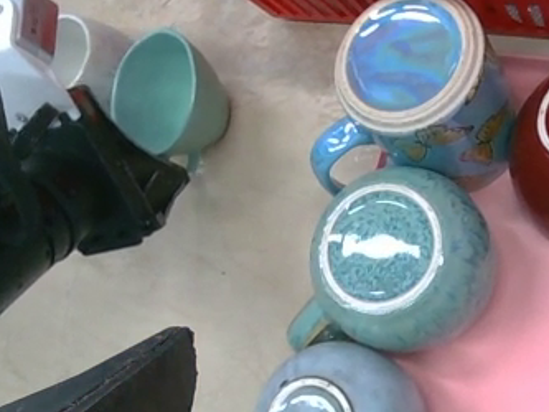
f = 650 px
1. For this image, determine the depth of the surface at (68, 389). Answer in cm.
It's about 10.8 centimetres away.
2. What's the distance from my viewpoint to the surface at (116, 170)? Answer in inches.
Around 16.0 inches.
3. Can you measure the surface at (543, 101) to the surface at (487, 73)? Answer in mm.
Roughly 33 millimetres.
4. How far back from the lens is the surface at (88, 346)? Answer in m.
0.559 metres from the camera.
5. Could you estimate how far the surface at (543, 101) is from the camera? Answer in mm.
That's 326 millimetres.
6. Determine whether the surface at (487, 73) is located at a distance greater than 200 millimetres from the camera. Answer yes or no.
yes
